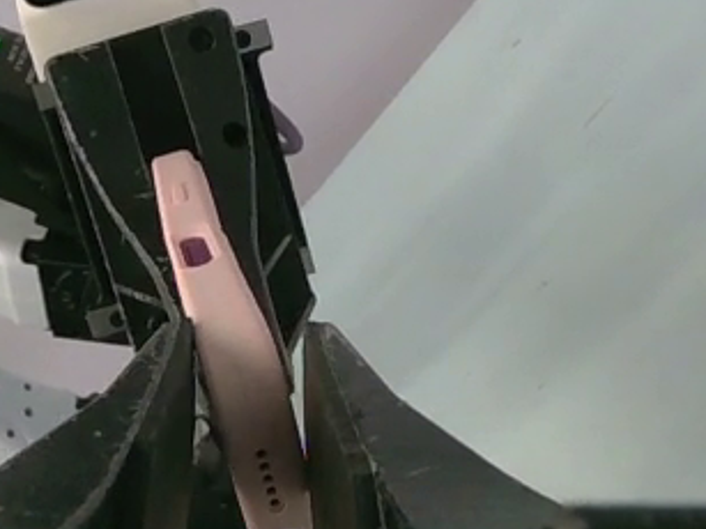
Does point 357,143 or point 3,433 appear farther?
point 357,143

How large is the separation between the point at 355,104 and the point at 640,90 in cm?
34.2

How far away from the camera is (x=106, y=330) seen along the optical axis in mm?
311

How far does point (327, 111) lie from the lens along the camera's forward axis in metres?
0.854

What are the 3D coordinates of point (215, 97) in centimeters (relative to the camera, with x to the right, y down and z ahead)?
(-4.2, -5.1, 27.0)

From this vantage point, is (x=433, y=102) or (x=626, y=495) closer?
(x=626, y=495)

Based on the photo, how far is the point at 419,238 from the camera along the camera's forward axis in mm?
671

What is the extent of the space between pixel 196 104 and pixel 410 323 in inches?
14.87

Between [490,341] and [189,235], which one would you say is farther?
[490,341]

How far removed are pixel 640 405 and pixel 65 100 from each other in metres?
0.313

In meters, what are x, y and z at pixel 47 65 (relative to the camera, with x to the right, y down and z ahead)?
(-0.094, -0.061, 0.266)

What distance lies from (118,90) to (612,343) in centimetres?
31.0

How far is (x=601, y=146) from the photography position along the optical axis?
568 mm

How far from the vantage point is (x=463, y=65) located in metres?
0.754

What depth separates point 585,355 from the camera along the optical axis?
0.492m

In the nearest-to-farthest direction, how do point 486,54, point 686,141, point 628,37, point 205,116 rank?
point 205,116 → point 686,141 → point 628,37 → point 486,54

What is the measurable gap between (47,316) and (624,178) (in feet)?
1.098

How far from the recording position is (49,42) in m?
0.280

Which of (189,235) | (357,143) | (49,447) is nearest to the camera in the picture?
(49,447)

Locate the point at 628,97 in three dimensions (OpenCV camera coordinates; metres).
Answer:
(0.169, -0.104, 0.573)

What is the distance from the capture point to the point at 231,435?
0.140 m

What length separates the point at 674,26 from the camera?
57.3 cm

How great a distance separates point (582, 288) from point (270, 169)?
27.8 centimetres
